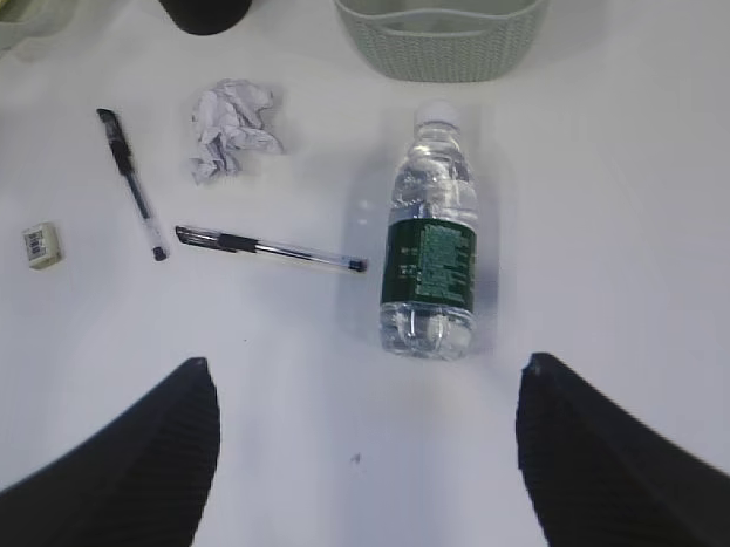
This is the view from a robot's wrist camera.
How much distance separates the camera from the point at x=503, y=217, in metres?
I'd say 0.416 metres.
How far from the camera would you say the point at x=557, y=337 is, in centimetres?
The point at x=557, y=337 sits about 38.9 centimetres away.
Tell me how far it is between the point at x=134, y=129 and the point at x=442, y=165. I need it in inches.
Estimated: 10.9 inches.
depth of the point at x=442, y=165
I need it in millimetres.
Close to 381 millimetres.
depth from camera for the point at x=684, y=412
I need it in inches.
The point at x=684, y=412 sits about 14.4 inches away.
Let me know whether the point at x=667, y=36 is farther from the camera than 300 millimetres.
Yes
